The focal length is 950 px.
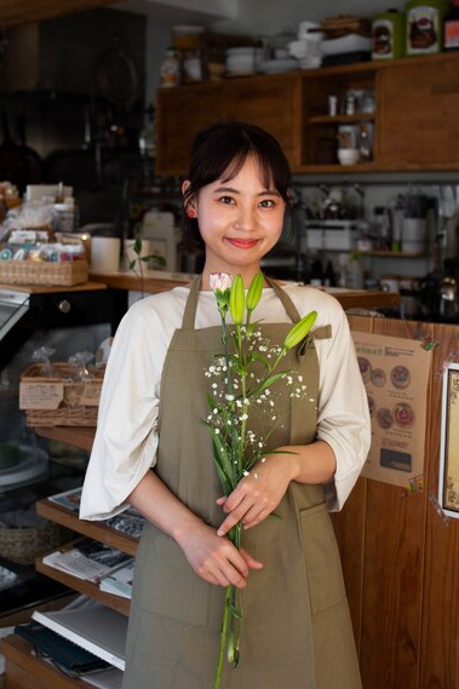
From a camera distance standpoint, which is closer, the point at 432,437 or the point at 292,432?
the point at 292,432

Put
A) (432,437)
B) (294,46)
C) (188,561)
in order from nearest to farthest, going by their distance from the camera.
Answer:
(188,561) → (432,437) → (294,46)

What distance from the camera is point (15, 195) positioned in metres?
3.53

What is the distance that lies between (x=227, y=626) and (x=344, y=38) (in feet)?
14.6

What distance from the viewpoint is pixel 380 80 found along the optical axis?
520cm

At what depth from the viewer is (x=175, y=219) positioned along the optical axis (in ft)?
20.6

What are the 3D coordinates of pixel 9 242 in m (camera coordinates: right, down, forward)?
(-0.67, -0.31, 2.87)

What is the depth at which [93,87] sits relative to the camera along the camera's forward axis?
6.30m

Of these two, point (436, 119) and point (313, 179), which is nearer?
point (436, 119)

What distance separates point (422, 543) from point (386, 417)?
11.3 inches

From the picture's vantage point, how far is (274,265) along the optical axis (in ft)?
19.0

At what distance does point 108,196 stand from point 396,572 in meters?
4.72

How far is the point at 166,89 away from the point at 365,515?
186 inches

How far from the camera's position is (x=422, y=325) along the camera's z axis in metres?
2.09

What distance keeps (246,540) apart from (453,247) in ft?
12.3

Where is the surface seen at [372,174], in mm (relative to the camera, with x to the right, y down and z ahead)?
(852, -1011, 5665)

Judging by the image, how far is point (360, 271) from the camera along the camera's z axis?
5.54m

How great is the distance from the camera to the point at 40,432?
2470mm

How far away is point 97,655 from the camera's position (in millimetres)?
2338

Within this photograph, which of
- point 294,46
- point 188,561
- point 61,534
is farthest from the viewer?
point 294,46

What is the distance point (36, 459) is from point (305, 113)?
138 inches

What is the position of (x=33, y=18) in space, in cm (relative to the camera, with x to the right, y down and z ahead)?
(-73, -122, 355)

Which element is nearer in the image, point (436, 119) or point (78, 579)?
point (78, 579)
